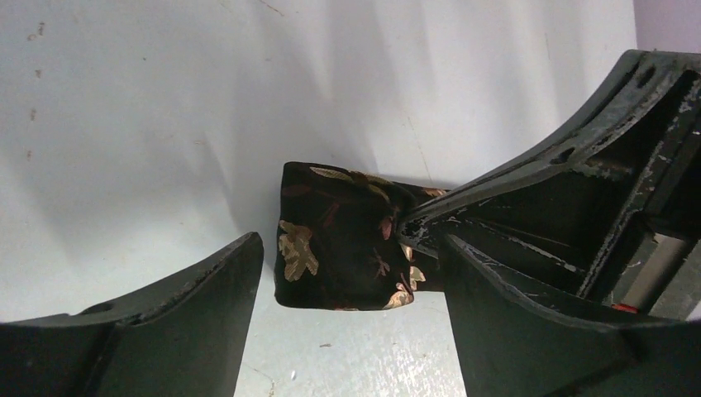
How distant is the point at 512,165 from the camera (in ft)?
0.51

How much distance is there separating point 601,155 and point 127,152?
0.18m

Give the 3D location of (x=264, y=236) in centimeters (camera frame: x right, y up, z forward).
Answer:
(-4.5, -1.9, 18.0)

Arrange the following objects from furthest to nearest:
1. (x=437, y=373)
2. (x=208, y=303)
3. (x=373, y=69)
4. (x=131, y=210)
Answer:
(x=437, y=373)
(x=373, y=69)
(x=131, y=210)
(x=208, y=303)

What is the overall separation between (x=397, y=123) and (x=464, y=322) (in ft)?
0.47

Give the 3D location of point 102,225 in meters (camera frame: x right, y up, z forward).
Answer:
(-0.100, -0.010, 0.141)

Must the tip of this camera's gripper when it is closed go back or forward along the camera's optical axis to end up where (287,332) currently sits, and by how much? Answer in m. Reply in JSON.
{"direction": "forward", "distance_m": 0.039}

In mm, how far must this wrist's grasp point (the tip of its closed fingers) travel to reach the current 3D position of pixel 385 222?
36

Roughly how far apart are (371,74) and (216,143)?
10.4 centimetres

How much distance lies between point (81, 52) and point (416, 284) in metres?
0.21

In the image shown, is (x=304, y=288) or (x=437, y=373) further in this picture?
(x=437, y=373)

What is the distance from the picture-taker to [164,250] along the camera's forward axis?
154mm

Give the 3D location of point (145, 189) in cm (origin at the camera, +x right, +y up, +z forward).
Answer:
(-8.8, 0.4, 14.9)

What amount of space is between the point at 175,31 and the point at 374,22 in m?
0.12

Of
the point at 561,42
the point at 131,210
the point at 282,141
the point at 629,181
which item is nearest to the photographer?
the point at 629,181

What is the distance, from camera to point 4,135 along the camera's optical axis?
124 mm

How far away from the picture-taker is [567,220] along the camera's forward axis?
5.46 inches

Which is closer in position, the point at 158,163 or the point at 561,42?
the point at 158,163

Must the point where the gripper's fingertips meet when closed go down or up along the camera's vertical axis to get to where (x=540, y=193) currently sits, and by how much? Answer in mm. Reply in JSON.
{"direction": "up", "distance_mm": 20}

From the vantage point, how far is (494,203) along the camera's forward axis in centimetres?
14.9

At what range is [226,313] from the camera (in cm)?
10.8

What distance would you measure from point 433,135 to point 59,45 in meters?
0.20

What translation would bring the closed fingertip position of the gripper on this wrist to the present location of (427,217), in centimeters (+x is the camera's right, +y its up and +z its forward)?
(3.7, 0.9, 1.6)

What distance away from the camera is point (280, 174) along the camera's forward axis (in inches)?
7.27

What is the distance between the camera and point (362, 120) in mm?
214

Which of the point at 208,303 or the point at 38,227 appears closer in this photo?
the point at 208,303

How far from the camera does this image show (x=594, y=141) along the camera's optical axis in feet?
0.39
